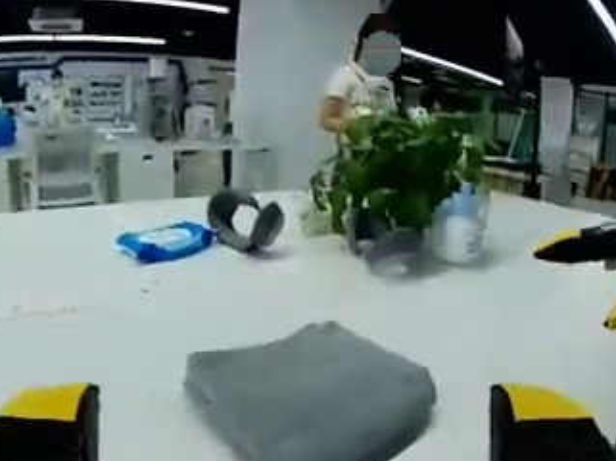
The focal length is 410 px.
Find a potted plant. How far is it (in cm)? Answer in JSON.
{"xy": [398, 164], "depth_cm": 77.2}
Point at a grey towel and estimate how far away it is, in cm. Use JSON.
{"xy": [317, 408], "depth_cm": 30.1}
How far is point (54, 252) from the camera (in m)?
0.67
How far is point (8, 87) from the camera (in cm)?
453.3
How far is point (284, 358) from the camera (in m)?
0.37
